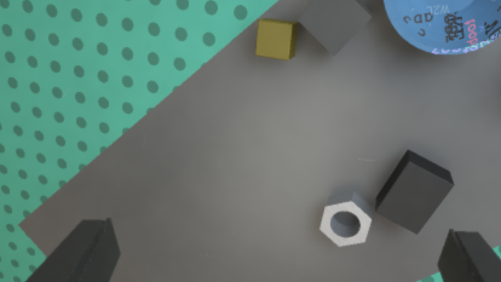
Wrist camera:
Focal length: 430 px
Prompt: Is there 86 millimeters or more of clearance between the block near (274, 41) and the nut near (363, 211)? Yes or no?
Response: Yes.

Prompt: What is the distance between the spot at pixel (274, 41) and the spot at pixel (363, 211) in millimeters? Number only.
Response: 150

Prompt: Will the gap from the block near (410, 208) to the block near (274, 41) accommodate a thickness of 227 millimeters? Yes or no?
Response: No.

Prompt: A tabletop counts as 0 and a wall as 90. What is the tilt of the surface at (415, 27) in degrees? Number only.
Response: 52

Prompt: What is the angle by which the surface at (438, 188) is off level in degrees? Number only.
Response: 0

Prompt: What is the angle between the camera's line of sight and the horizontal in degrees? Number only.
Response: 64

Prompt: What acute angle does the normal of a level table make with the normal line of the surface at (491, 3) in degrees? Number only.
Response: 49

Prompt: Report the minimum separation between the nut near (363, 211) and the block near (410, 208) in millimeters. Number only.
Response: 9

